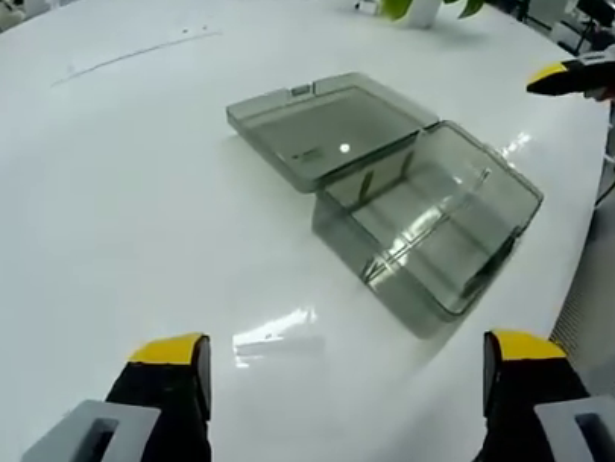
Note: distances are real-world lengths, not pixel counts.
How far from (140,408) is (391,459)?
140mm

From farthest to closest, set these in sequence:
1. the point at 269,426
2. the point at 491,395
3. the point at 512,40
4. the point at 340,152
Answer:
the point at 512,40, the point at 340,152, the point at 269,426, the point at 491,395

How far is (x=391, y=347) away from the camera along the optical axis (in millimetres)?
183

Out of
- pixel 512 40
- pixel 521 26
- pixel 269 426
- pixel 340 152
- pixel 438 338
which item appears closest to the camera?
pixel 269 426

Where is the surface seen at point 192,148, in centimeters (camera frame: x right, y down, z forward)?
(-10.3, -7.0, 26.3)

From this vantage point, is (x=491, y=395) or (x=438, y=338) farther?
(x=438, y=338)

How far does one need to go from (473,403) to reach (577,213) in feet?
0.908

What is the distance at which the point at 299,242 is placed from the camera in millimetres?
221

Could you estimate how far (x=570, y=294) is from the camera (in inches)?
9.00

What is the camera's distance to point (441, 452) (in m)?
0.143

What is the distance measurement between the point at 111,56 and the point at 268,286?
0.418 meters

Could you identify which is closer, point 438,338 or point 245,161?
point 438,338

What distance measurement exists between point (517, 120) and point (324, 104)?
31.7 cm

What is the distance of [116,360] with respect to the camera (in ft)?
0.509

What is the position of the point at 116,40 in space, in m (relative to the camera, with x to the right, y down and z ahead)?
(-0.330, -0.298, 0.390)

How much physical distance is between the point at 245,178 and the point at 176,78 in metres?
0.192

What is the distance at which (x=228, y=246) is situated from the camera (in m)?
0.212

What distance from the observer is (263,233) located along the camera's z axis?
22.2 cm

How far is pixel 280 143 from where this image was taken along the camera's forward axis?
23.7 centimetres

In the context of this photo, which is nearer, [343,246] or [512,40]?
[343,246]

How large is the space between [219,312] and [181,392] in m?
0.107

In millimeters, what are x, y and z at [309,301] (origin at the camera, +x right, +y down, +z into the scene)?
(0, 44, 196)

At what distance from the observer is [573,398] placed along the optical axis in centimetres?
5.4
